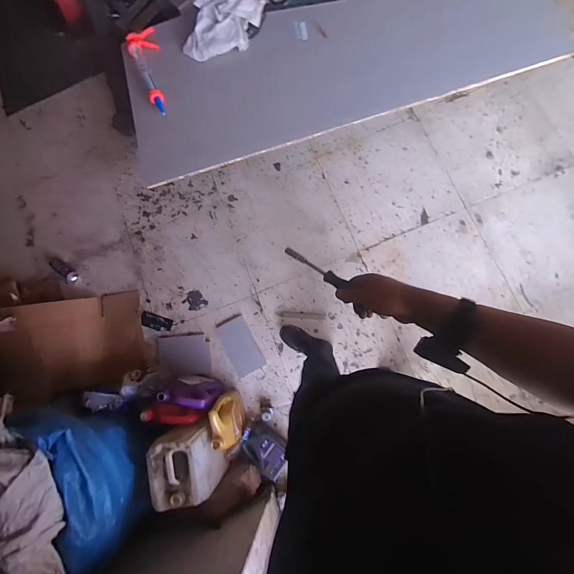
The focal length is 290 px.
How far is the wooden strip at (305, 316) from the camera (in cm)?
149.3
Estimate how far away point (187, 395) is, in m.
1.30
